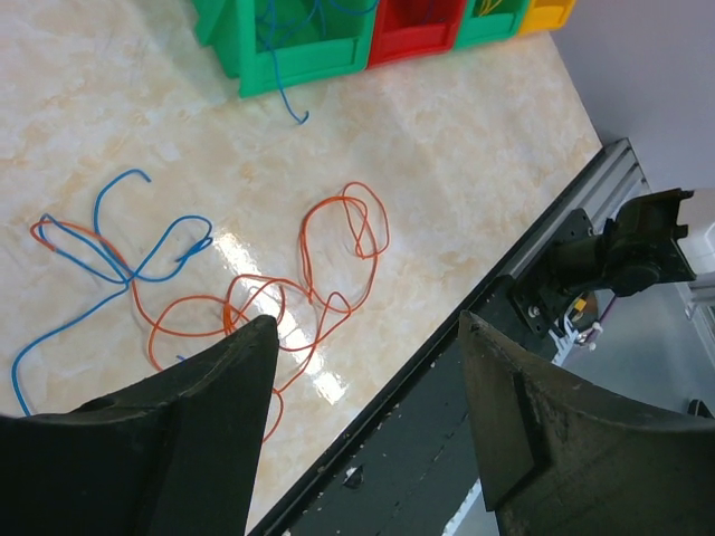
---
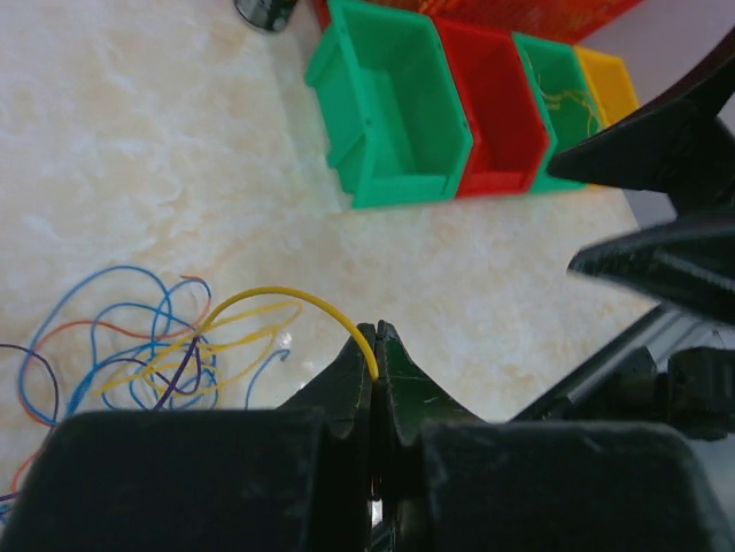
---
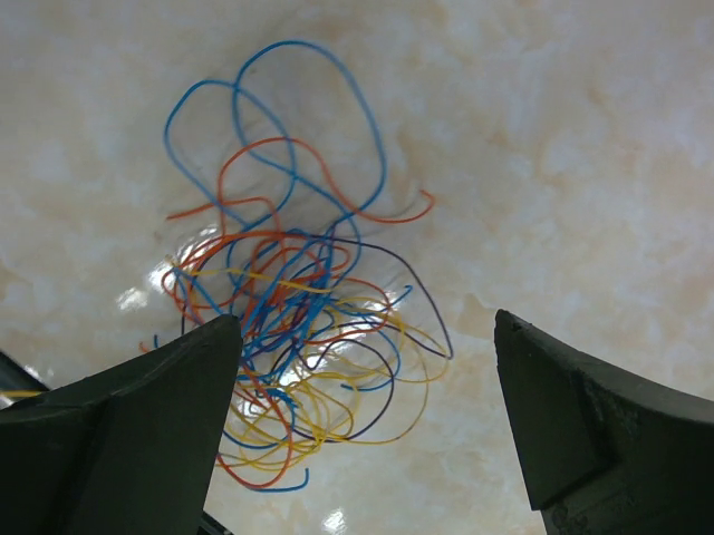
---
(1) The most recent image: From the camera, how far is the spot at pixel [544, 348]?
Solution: I'd say 10.8 cm.
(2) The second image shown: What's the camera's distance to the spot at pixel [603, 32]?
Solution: Close to 72.7 cm.
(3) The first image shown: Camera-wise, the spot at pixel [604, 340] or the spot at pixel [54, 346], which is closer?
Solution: Going with the spot at pixel [54, 346].
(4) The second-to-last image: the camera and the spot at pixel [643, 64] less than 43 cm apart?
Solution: Nope
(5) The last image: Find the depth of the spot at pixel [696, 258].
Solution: Roughly 34.2 cm.
